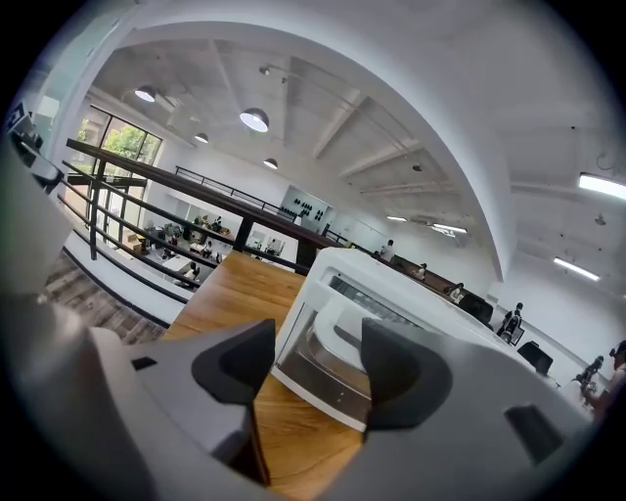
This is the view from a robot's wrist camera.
- Identify the one closer to the camera: the spot at pixel (277,226) or the spot at pixel (359,237).
- The spot at pixel (277,226).
- Is the spot at pixel (253,186) or the spot at pixel (422,128) the nearer one?
- The spot at pixel (422,128).
- The spot at pixel (402,196) — depth? I need it in meters.
- 4.71m.
- What depth would a depth sensor at the camera report for the spot at pixel (405,212)? I need it in meters.
- 5.28m.
- What is the distance between the camera and the spot at pixel (253,152)? I need it in meters.
- 4.83m.
